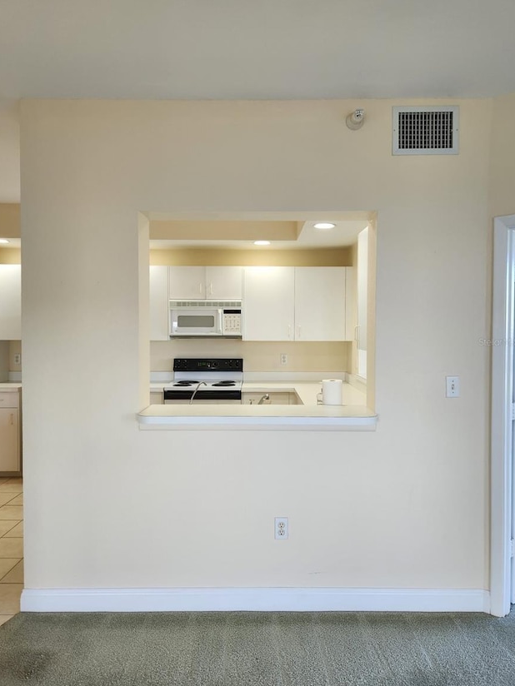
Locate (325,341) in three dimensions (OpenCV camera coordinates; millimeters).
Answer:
(760, -15, 4600)

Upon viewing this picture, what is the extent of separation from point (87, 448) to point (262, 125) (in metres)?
1.93

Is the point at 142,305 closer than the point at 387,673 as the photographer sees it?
No

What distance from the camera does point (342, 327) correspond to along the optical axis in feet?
14.1

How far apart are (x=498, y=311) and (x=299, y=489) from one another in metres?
1.39

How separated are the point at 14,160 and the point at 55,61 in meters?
1.28

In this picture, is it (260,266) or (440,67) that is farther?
(260,266)

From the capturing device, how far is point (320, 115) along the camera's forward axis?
213 centimetres

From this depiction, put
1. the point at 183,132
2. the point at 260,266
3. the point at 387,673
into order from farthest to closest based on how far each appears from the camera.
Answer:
the point at 260,266, the point at 183,132, the point at 387,673

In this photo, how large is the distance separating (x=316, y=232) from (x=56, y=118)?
2079 mm

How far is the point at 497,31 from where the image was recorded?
1.64 meters

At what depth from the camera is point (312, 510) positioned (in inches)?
85.6

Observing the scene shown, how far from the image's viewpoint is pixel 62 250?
7.05 feet

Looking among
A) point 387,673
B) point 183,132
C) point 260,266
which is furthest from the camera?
point 260,266

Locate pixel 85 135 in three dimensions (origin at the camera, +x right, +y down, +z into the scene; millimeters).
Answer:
(-898, -1085, 2130)

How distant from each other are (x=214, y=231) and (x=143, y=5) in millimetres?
2414

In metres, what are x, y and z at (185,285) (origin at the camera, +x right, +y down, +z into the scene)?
(-0.76, -0.61, 4.30)

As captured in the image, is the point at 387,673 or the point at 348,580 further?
the point at 348,580

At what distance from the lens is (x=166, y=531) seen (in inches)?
85.2

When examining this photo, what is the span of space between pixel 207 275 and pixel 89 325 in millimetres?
2266

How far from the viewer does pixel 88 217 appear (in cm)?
215

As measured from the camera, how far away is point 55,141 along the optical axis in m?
2.13

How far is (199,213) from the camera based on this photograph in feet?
7.29
